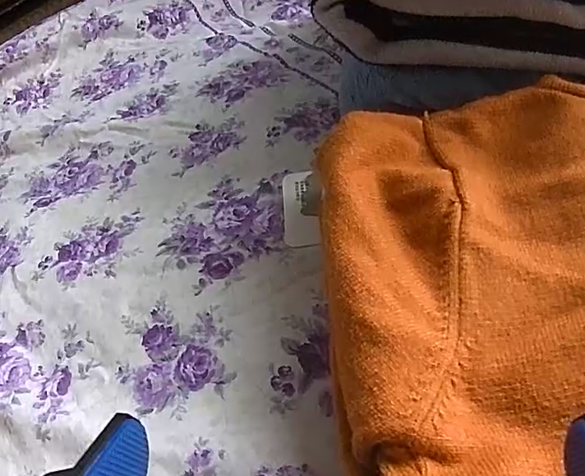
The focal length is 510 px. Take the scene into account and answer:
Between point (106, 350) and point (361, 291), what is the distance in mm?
132

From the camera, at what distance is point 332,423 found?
0.578 feet

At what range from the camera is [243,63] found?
40.5 centimetres

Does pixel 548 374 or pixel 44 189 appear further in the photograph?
pixel 44 189

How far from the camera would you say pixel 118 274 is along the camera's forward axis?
25.7 centimetres

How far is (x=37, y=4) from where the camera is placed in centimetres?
64.3

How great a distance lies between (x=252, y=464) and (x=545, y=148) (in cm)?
16.9

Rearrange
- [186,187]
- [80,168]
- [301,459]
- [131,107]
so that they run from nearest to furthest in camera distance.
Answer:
[301,459] < [186,187] < [80,168] < [131,107]

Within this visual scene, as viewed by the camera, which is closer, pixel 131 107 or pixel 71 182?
pixel 71 182

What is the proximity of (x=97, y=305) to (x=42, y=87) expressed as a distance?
323 mm

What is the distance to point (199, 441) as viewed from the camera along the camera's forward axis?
182 millimetres

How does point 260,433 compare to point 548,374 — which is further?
point 260,433

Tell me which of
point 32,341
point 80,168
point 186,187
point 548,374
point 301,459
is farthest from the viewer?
point 80,168

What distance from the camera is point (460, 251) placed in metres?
0.162

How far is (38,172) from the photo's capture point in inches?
14.01

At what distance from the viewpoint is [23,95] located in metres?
0.450

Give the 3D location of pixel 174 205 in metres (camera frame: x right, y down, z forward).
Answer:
(-0.069, -0.019, 0.288)

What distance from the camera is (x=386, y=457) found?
0.407 ft

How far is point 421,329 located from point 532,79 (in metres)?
0.154

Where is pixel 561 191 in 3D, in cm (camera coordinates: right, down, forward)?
(10.1, -1.9, 17.1)

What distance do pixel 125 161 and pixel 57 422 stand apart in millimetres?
193

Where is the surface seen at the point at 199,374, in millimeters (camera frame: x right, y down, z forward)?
(-40, 56, 204)

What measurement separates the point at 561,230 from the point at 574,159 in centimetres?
3.6
